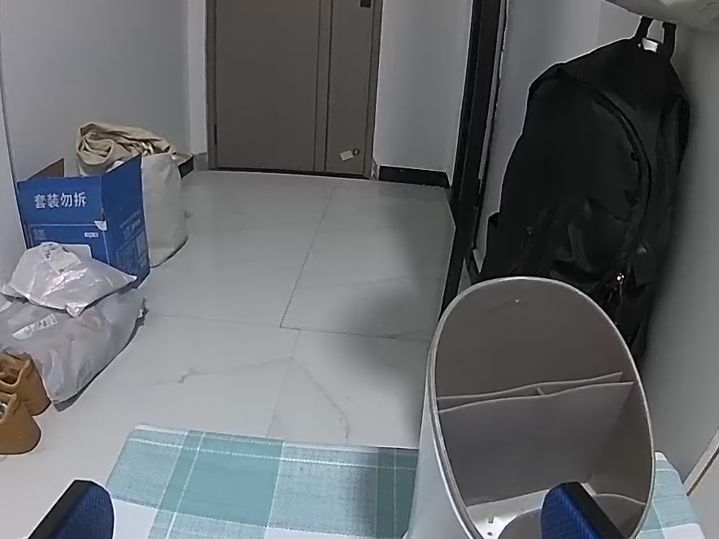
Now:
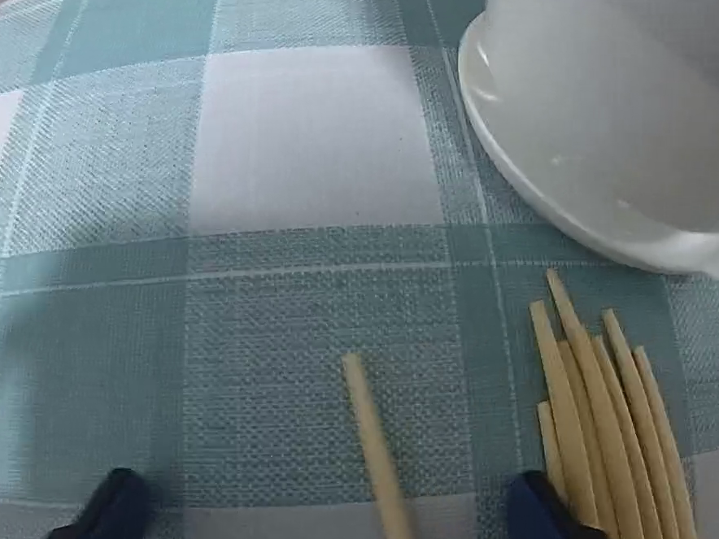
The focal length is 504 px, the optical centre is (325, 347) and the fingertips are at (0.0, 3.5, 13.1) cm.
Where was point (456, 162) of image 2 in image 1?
out of view
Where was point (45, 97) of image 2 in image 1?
[170, 521]
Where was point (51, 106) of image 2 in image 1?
[175, 530]
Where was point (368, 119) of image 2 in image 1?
out of view
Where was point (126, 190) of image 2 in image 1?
out of view
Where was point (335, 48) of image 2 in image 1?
[335, 535]
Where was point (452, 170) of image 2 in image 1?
out of view
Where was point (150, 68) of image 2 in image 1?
[234, 526]
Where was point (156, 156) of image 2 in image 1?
out of view
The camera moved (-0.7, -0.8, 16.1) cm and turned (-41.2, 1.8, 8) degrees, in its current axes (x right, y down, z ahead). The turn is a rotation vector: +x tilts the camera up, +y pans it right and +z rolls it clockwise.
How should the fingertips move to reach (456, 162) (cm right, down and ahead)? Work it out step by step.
Match in image 1: out of view, so can't triangulate
Depth ≈ 14.2 cm
Right of the camera ≈ 4.0 cm
Down from the camera ≈ -5.6 cm
From the fingertips = (right, down, depth) - fingertips = (4.0, -5.6, 14.2) - (0.0, 3.5, 13.1) = (4.0, -9.1, 1.1) cm
Is that point where the fingertips would close? no
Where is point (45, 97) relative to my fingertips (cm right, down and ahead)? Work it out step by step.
Match in image 1: (170, 521)
Lens distortion: too large to triangulate
Depth ≈ 14.9 cm
Right of the camera ≈ -10.4 cm
Down from the camera ≈ -9.3 cm
From the fingertips = (right, down, depth) - fingertips = (-10.4, -9.3, 14.9) - (0.0, 3.5, 13.1) = (-10.4, -12.8, 1.8) cm
Is that point where the fingertips would close? no
